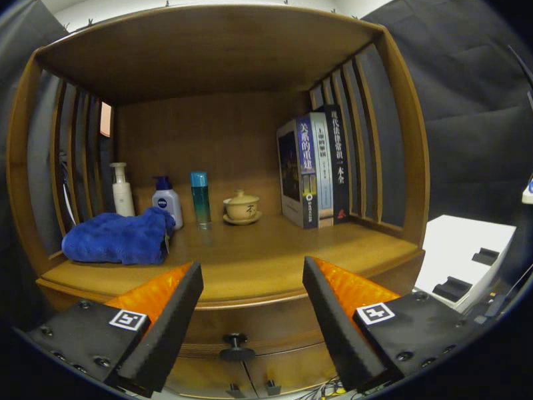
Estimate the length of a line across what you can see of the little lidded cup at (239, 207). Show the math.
Real size ≈ 7.9 cm
Edge pixels: (223, 207), (258, 207)
Size in the image = 258 - 223 = 35 px
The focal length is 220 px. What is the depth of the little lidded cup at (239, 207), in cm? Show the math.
Distance = focal length × real size / size in the image = 220 × 7.9 / 35 = 49.7 cm
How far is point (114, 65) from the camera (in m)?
0.282
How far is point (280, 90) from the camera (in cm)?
54.6
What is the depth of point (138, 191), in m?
0.525
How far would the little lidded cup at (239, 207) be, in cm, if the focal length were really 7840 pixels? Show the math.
Distance = focal length × real size / size in the image = 7840 × 7.9 / 35 = 1769.6 cm
